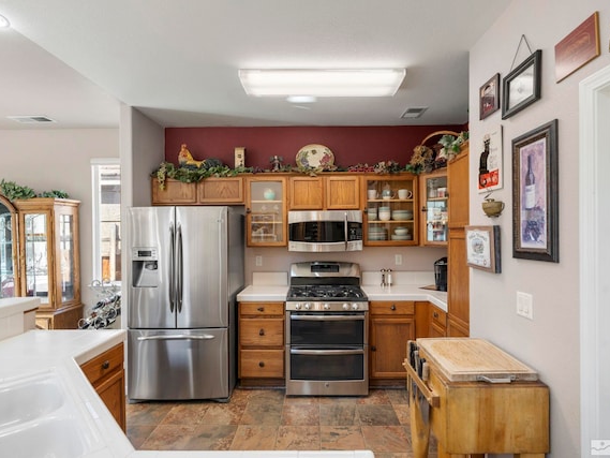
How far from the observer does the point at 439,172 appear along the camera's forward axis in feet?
10.5

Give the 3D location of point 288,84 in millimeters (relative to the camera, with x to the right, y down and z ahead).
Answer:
(-114, -1046, 2615)

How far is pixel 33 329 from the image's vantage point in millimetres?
2130

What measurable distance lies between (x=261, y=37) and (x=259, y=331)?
7.97ft

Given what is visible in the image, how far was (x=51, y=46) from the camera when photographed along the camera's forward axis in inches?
86.4

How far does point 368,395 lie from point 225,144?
9.55 ft

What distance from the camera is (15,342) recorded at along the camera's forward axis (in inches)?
73.2

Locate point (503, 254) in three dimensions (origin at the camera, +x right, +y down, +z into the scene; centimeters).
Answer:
(101, 13, 182)

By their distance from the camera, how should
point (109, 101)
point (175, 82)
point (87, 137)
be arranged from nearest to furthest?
point (175, 82), point (109, 101), point (87, 137)

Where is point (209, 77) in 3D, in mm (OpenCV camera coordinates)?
(-697, -1107, 2664)

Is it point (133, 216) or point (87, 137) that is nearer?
point (133, 216)

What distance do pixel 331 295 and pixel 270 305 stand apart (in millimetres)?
576

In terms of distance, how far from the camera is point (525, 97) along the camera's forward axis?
1602mm

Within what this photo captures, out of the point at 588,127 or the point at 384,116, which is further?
the point at 384,116

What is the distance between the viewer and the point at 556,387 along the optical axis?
141cm

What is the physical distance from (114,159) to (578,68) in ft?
14.2

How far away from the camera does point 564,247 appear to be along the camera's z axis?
4.47ft

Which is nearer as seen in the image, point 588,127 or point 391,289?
point 588,127

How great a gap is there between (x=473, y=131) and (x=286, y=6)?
1286 millimetres

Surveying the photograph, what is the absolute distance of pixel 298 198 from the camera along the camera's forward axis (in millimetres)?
3670

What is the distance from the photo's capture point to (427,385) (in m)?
1.68

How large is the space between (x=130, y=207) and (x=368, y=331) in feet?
7.89

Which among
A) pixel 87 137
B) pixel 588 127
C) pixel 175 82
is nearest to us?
pixel 588 127
